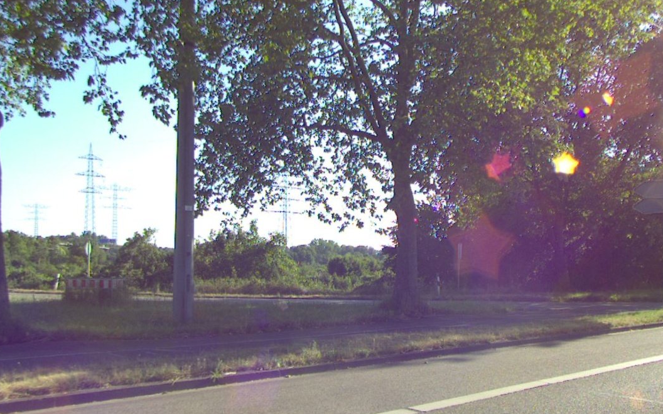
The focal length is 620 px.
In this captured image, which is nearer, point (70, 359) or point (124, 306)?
point (70, 359)

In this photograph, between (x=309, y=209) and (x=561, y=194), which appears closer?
(x=309, y=209)

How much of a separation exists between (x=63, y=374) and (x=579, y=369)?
23.3 feet

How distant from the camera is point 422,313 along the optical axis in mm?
17328

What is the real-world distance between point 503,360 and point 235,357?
431cm

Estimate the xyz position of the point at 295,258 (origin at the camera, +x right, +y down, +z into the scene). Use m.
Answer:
(-2.43, 3.34, 41.74)

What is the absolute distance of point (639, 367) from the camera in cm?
940

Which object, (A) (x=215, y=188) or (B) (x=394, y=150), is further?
(A) (x=215, y=188)

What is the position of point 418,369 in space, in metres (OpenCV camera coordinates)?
(1.26, 2.27, 8.93)

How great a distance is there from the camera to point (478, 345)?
450 inches

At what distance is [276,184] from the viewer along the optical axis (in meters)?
21.7

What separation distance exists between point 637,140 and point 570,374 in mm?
25436

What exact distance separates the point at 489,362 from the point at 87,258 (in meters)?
29.5

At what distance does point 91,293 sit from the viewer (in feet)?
70.6

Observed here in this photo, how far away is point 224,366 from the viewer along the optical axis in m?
8.18

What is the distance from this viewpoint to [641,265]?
48.2 m

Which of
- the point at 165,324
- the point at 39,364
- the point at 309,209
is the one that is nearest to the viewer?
the point at 39,364

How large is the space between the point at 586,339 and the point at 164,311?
38.3 ft

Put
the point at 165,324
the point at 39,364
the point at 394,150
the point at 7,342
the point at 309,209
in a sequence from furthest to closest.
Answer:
the point at 309,209 → the point at 394,150 → the point at 165,324 → the point at 7,342 → the point at 39,364

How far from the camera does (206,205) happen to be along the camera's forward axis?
22434mm

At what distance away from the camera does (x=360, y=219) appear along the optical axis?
65.8 feet

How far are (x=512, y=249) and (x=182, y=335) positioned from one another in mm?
28295

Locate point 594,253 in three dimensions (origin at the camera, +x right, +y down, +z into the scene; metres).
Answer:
(17.51, 3.00, 41.50)
